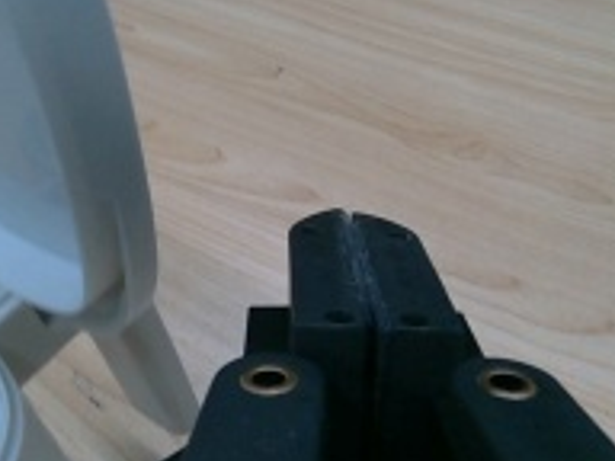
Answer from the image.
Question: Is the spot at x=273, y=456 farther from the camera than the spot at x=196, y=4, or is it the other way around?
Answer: the spot at x=196, y=4

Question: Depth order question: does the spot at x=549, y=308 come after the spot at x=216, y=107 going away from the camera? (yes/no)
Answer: no

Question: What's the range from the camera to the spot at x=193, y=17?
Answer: 392 mm

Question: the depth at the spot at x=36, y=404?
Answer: 222 mm

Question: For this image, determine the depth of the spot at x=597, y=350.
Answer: 226 mm

